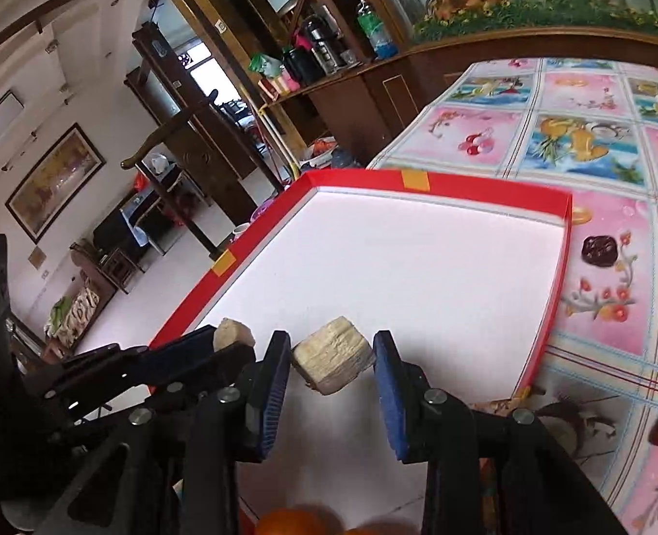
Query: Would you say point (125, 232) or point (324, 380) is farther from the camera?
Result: point (125, 232)
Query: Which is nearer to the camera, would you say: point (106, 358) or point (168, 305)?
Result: point (106, 358)
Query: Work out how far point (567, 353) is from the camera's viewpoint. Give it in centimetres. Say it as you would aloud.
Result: eleven centimetres
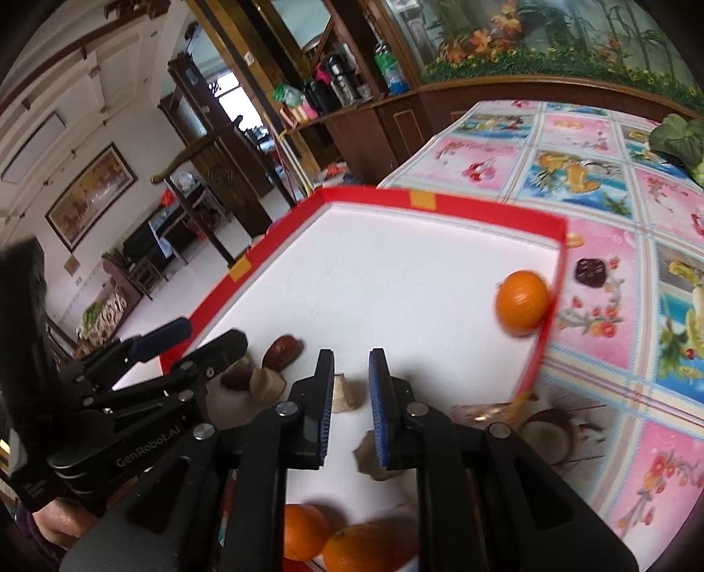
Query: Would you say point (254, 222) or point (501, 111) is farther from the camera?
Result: point (254, 222)
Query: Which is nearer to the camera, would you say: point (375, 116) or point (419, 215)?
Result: point (419, 215)
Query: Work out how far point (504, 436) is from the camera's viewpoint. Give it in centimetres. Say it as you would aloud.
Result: six centimetres
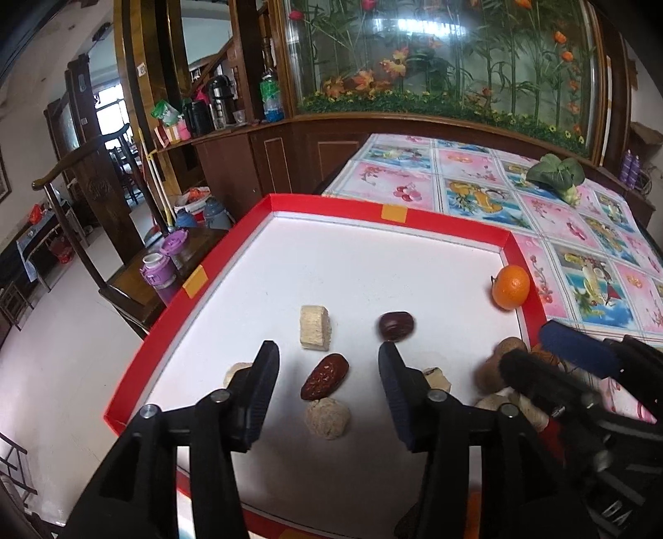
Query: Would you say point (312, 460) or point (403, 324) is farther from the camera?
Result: point (403, 324)
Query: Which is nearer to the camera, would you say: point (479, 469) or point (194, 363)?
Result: point (479, 469)
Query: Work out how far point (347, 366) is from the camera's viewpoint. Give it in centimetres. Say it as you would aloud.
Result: fourteen centimetres
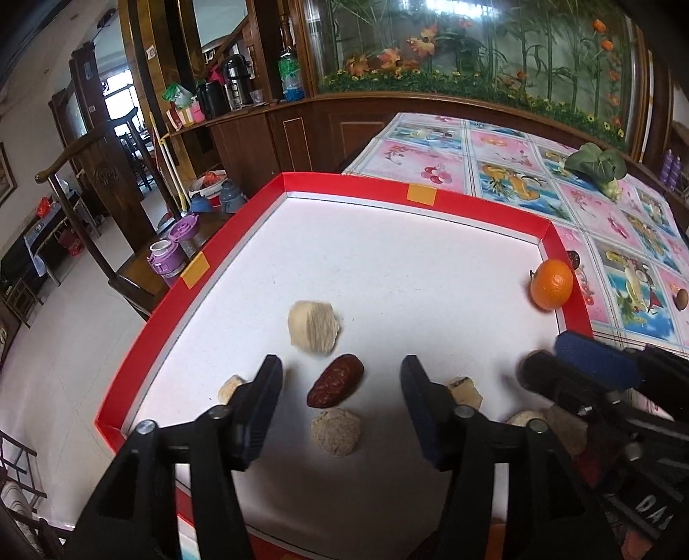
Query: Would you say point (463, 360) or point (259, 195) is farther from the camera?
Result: point (259, 195)
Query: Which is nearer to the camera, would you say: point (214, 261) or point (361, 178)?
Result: point (214, 261)
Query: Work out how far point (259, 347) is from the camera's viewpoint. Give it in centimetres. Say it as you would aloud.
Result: fifteen centimetres
